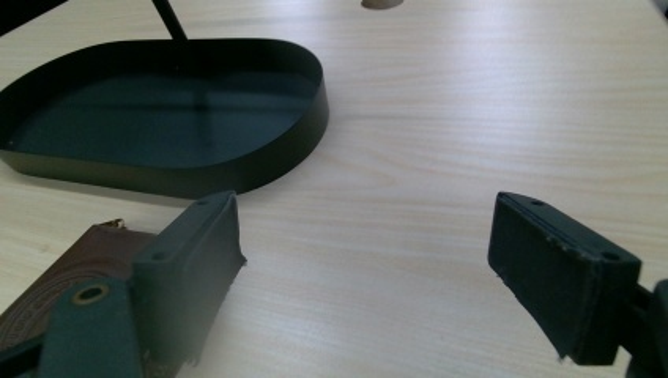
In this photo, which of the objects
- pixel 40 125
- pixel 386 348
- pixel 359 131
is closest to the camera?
pixel 386 348

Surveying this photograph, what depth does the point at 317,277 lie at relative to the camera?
17.5 cm

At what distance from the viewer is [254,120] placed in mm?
266

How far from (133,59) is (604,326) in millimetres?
409

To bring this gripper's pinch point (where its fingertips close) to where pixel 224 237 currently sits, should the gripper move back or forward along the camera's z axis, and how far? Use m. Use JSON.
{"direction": "back", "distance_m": 0.024}

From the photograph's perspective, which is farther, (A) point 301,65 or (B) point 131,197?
(A) point 301,65

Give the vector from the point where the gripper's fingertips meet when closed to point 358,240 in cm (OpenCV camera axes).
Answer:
(0.5, 2.1, 7.4)

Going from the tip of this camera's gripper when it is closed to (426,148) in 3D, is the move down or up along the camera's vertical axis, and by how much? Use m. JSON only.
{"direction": "up", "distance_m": 0.033}

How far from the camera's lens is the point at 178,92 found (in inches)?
12.24

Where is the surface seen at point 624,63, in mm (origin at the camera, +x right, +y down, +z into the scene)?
(214, -92, 250)

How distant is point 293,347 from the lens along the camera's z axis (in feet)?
0.505

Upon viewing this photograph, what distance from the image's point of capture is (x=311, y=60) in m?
0.272

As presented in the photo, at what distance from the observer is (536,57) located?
0.272m

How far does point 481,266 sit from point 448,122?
11.1 centimetres

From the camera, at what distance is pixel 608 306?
0.205 ft

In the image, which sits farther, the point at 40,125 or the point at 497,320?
the point at 40,125

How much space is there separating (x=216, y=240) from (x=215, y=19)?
0.416 meters

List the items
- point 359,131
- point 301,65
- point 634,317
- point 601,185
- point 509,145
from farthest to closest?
point 301,65 → point 359,131 → point 509,145 → point 601,185 → point 634,317

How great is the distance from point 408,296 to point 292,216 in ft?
0.264

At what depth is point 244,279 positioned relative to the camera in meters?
0.179

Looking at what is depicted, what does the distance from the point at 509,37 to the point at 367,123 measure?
0.530 ft

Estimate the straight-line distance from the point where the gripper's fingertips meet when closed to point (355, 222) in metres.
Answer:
0.082

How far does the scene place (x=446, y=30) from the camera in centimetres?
32.0

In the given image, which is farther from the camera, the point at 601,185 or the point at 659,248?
the point at 601,185

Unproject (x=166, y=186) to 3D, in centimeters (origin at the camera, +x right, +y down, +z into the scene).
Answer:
(-10.7, -0.1, 21.8)

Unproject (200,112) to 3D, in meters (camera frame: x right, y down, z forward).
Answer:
(-0.110, -0.063, 0.285)

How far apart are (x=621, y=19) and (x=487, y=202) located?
0.785 feet
